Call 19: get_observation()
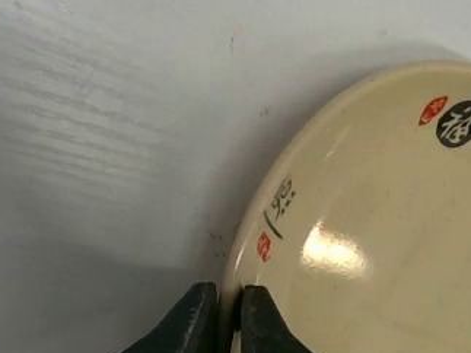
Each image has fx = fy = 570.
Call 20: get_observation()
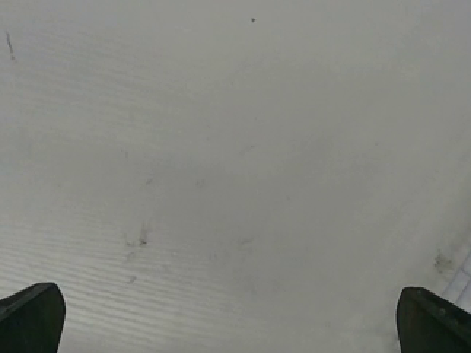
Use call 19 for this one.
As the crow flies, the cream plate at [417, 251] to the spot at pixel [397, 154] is 0.034 m.
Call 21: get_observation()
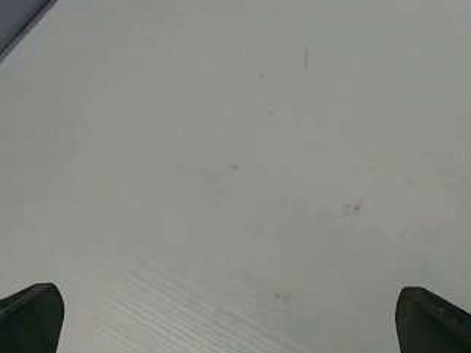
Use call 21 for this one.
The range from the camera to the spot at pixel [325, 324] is 0.382 m.
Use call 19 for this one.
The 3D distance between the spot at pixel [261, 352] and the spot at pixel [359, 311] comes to 0.087 m.
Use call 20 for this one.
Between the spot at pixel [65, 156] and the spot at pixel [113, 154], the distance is 0.026 m.
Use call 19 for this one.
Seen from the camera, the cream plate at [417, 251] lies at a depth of 0.179 m.
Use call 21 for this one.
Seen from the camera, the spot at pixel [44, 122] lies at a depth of 0.427 m.
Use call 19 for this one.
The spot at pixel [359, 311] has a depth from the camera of 0.173 m.
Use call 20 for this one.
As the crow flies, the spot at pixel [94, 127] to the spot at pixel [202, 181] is 0.068 m.
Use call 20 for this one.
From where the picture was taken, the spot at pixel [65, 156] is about 0.322 m away.
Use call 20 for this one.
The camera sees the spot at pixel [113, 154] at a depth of 0.329 m.
